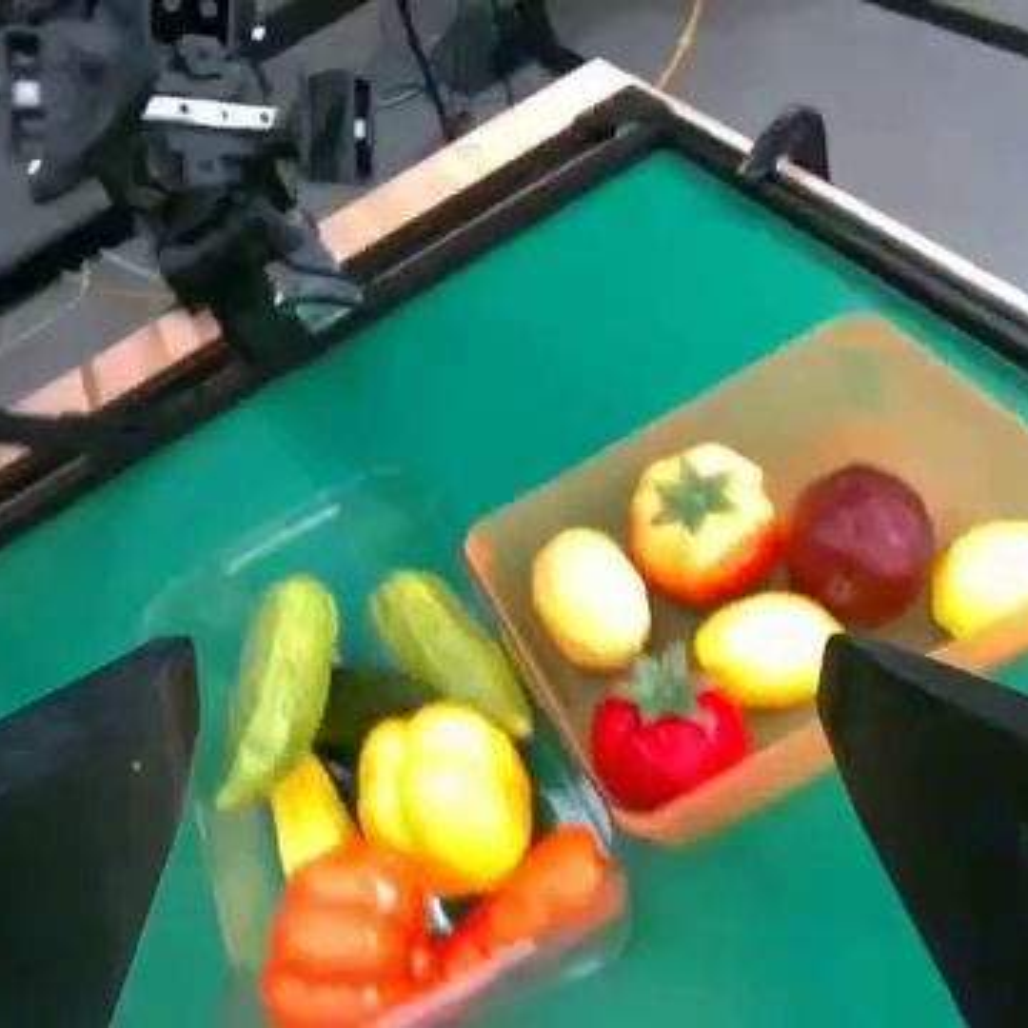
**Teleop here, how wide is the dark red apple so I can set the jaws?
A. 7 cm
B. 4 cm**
A. 7 cm

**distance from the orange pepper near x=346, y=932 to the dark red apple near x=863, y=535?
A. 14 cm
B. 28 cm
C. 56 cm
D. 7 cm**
B. 28 cm

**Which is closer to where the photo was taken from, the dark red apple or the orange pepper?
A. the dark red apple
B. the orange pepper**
B. the orange pepper

